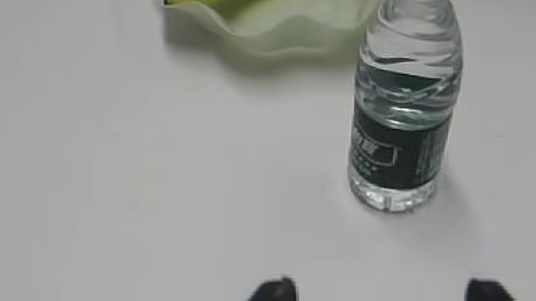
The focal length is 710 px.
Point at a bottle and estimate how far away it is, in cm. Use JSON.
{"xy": [409, 68], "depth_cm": 36.0}
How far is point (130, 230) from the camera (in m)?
0.419
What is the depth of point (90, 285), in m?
0.393
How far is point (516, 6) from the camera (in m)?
0.601
